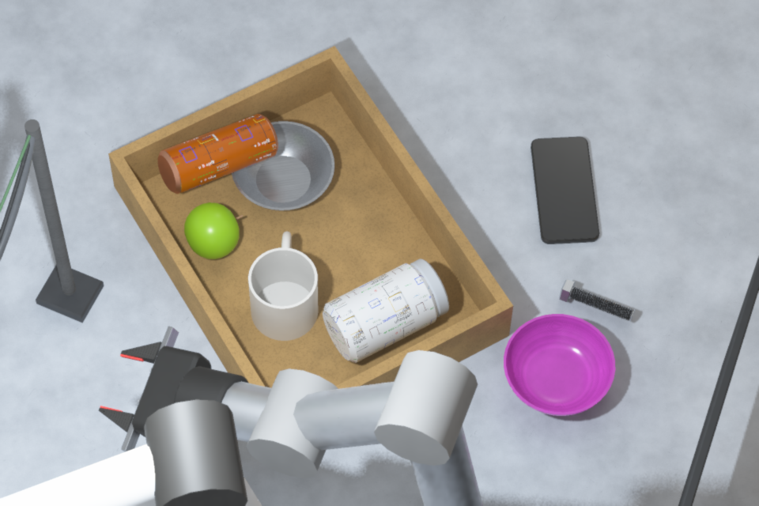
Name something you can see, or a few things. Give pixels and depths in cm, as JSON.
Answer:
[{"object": "jar", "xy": [385, 310], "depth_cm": 251.8}]

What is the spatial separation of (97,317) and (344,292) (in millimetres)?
283

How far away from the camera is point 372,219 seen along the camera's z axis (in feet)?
8.712

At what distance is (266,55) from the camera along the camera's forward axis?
276.7cm

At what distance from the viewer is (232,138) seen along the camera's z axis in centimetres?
260.1

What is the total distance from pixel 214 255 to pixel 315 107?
250mm

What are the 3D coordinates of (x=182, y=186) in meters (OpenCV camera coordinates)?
(-0.224, -0.076, 2.580)

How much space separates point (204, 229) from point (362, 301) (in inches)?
8.06

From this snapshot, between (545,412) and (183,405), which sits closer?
(183,405)

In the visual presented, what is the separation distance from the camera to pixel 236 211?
265.8 cm

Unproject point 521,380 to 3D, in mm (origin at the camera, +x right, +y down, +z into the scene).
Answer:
(160, 144, 2551)

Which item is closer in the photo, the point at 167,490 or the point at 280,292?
the point at 167,490

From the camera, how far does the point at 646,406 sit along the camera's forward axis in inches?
100.29

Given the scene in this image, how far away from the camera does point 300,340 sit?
2.578 meters

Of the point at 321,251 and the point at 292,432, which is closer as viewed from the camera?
the point at 292,432

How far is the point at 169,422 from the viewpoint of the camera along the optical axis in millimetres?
1856

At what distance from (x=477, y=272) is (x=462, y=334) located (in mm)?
77

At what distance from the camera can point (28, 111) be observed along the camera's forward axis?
2.724 meters
